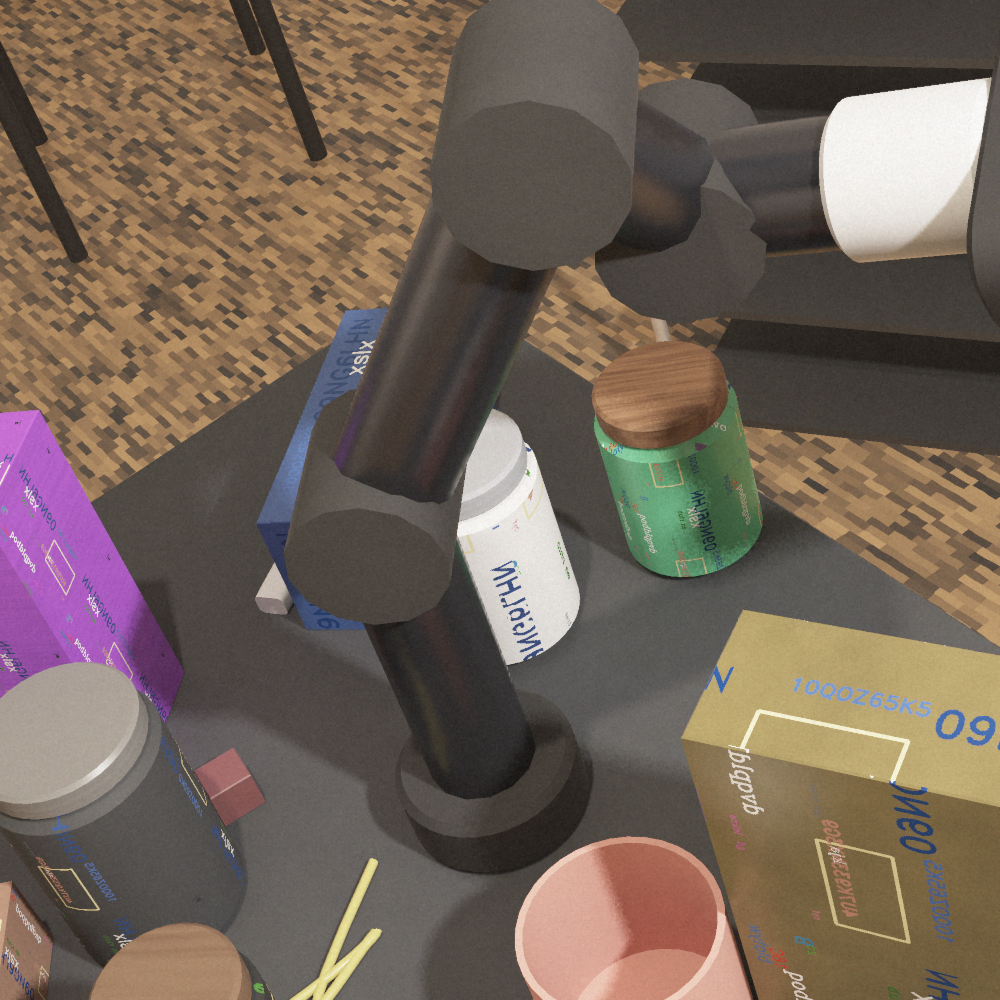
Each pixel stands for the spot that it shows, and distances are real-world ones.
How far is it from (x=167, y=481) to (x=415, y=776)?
0.336 metres

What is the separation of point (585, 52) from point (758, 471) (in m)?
1.509

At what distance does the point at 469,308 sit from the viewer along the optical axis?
0.665 meters

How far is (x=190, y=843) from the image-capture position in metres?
0.854

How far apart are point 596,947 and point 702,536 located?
0.231 m

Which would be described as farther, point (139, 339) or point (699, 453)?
point (139, 339)

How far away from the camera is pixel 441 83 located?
2.874 m

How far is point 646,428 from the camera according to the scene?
2.979 feet

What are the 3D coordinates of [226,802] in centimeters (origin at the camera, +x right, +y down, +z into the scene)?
(-13.3, 14.7, 92.9)

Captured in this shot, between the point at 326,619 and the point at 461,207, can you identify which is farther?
the point at 326,619

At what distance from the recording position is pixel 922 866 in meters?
0.647

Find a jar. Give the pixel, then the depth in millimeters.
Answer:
(110,810), 810 millimeters

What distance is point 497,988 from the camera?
2.729ft

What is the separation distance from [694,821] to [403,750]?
14.0 centimetres

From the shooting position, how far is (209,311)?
2595 mm

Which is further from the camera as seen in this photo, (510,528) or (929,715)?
(510,528)

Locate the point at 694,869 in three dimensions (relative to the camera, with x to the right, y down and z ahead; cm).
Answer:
(7.7, 14.6, 75.5)

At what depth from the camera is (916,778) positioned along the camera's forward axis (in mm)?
618
